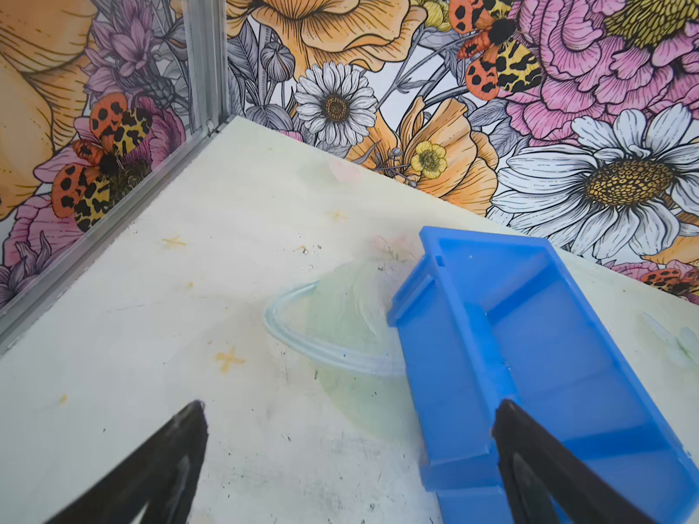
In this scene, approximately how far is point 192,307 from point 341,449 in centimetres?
18.1

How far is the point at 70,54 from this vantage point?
25.5 centimetres

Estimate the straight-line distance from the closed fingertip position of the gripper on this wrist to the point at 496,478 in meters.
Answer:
0.132

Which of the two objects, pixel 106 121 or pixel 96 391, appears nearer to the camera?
pixel 96 391

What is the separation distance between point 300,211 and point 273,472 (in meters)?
0.268

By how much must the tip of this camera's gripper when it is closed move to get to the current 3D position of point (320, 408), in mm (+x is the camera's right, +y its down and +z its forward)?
(-26, 73, 168)

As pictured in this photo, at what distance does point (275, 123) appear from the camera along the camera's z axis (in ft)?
1.612

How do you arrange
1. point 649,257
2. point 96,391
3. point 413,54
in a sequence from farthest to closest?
1. point 649,257
2. point 413,54
3. point 96,391

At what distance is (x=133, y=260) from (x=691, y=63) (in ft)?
2.087

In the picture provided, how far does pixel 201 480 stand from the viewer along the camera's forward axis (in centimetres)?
21.7

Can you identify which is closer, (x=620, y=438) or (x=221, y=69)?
(x=620, y=438)

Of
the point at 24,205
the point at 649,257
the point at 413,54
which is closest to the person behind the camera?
the point at 24,205

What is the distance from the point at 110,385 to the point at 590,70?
1.903ft

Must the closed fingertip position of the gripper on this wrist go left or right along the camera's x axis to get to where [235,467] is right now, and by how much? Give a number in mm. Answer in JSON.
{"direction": "left", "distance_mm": 85}

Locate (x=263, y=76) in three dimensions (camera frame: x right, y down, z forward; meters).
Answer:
(-0.131, -0.265, 0.441)

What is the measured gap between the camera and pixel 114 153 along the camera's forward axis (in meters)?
0.341

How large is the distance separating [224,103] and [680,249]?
2.574 ft

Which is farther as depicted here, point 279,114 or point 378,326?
point 279,114

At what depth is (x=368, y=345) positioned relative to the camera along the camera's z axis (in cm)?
30.9

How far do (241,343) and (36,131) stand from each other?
0.244 m

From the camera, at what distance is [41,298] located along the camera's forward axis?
0.297m

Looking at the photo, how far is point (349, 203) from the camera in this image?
0.424 metres

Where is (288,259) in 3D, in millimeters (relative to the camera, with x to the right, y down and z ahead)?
(-70, -4, 344)

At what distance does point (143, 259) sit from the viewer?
0.296 m

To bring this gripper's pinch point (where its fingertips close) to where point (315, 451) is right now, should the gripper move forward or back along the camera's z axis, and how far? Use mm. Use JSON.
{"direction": "forward", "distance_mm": 150}

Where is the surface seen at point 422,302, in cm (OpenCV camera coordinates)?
(6.7, 3.5, 27.1)

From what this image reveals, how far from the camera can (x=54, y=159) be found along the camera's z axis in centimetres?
27.6
